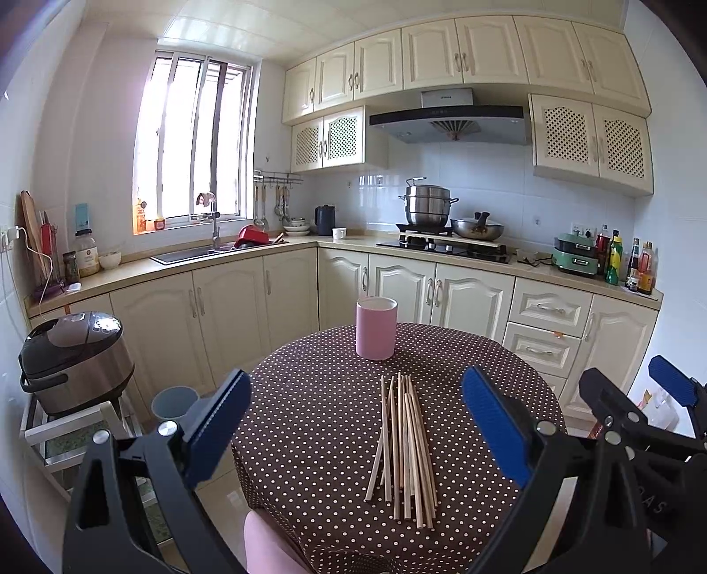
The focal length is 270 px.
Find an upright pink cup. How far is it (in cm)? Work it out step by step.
Location: (377, 328)
Opposite edges: (375, 360), (377, 296)
Span in pixels = √((377 − 375)² + (360 − 296)²) = 64 px
Actual span ≈ 13.9 cm
Distance from the camera = focal length × actual span ÷ span in pixels = 270 × 13.9 ÷ 64 = 58.6 cm
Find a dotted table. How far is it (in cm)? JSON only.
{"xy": [309, 442], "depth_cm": 34.1}
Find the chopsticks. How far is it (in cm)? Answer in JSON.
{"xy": [404, 446], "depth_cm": 33.4}
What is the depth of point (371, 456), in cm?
31.9
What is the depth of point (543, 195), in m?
1.387
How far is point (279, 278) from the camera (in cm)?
160.1
